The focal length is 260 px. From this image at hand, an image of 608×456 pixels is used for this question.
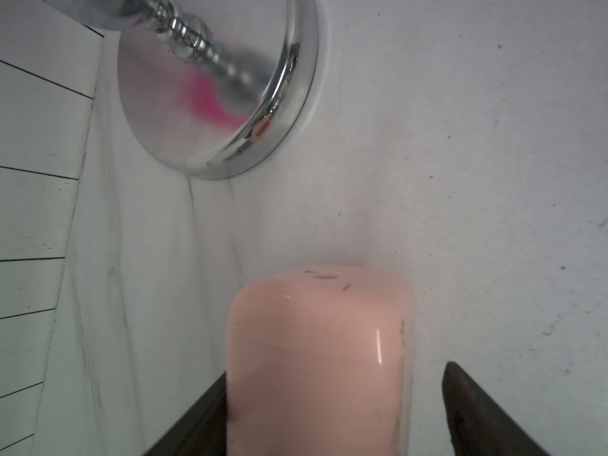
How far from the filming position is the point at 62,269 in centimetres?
28.6

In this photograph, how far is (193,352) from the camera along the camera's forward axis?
0.187 m

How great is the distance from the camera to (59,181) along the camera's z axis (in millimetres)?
267

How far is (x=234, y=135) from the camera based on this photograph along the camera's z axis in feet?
0.490

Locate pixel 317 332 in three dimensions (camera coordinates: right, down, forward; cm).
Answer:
(0.4, 2.3, 6.1)

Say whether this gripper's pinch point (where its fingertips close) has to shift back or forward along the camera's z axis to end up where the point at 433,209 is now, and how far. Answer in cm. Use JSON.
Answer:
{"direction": "forward", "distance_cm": 2.7}

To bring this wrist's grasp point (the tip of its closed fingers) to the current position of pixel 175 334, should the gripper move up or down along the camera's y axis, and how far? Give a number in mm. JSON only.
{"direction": "down", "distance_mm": 21}

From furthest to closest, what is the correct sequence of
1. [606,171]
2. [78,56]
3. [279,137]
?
[78,56] > [279,137] > [606,171]

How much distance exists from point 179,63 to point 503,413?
217 mm

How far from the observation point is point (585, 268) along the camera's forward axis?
9.5 centimetres

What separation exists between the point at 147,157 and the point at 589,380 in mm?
288

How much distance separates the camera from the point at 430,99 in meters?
0.123

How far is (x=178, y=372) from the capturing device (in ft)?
0.630

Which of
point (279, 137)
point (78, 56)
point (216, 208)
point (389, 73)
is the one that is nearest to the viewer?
point (389, 73)

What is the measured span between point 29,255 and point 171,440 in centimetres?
29.2

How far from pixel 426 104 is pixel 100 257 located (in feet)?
0.876

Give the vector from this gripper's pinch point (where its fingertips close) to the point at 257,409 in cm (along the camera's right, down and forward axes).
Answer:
(-2.3, -0.8, -2.8)

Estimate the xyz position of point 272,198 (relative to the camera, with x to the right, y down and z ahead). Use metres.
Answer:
(-0.018, -0.017, 0.161)

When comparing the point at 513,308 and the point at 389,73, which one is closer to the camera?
the point at 513,308

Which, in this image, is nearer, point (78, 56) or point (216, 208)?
point (216, 208)

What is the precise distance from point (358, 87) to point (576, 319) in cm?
14.5

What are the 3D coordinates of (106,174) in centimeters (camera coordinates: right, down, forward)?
(-16.1, -4.1, 23.3)

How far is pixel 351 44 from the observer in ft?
0.463

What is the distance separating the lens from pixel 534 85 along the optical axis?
10.4cm

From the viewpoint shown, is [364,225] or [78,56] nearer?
[364,225]

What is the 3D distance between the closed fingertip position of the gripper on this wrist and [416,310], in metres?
0.055

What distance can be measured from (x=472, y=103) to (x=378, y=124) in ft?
0.148
